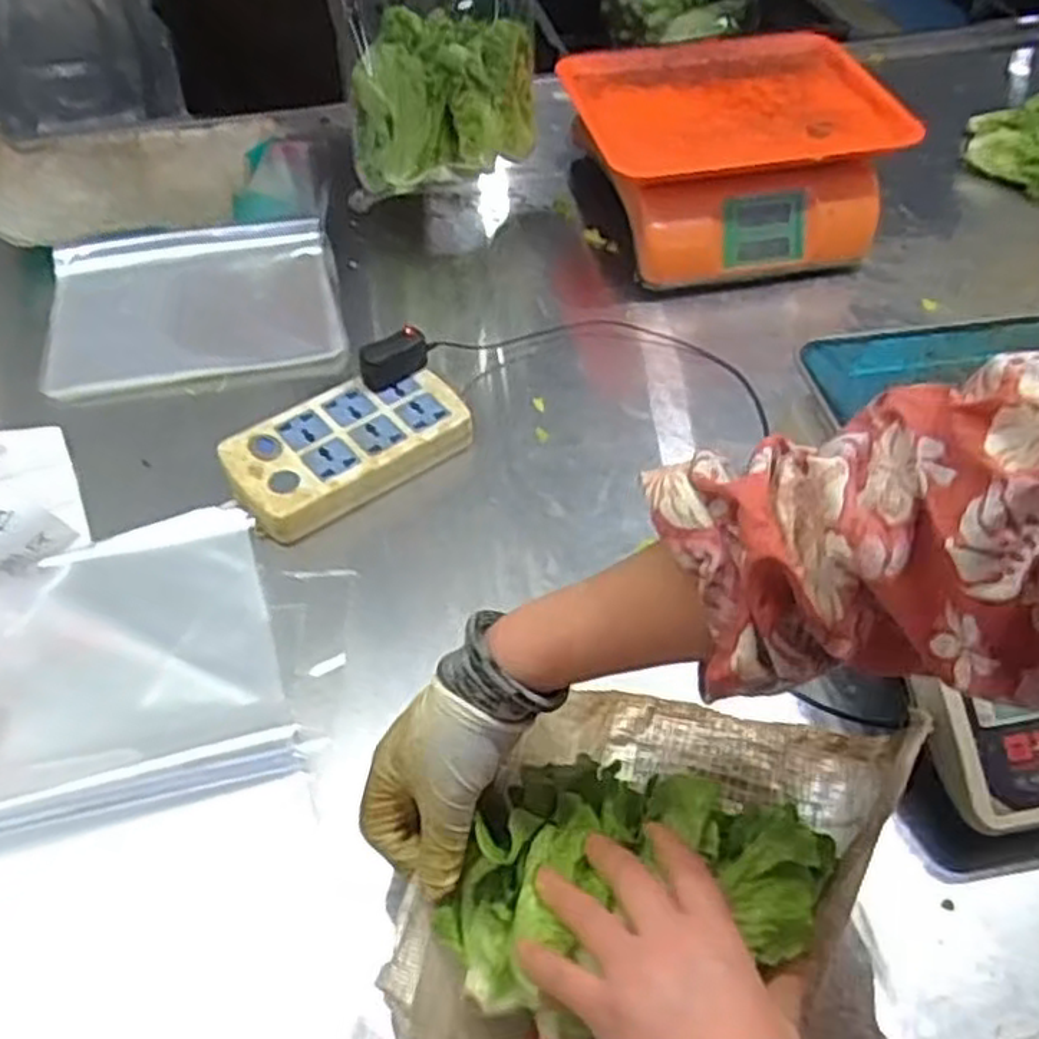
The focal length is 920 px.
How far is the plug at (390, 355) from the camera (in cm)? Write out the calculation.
Opposite edges: (361, 377), (429, 344)
Physical span ≈ 6.1 cm
Apparent span = sqrt((429 - 361)^2 + (377 - 344)^2) = 76 px
Distance = focal length * physical span / apparent span = 920 * 6.1 / 76 = 73.8 cm
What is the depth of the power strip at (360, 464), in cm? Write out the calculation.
Opposite edges: (239, 504), (459, 395)
Physical span ≈ 19.1 cm
Apparent span = sqrt((459 - 239)^2 + (504 - 395)^2) = 246 px
Distance = focal length * physical span / apparent span = 920 * 19.1 / 246 = 71.4 cm
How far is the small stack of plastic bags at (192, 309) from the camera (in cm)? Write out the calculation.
Opposite edges: (46, 332), (335, 291)
Physical span ≈ 26.8 cm
Apparent span = sqrt((335 - 46)^2 + (332 - 291)^2) = 292 px
Distance = focal length * physical span / apparent span = 920 * 26.8 / 292 = 84.4 cm
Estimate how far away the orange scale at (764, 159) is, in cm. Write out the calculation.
Opposite edges: (577, 127), (926, 129)
Physical span ≈ 35.7 cm
Apparent span = sqrt((926 - 577)^2 + (129 - 127)^2) = 349 px
Distance = focal length * physical span / apparent span = 920 * 35.7 / 349 = 94.1 cm
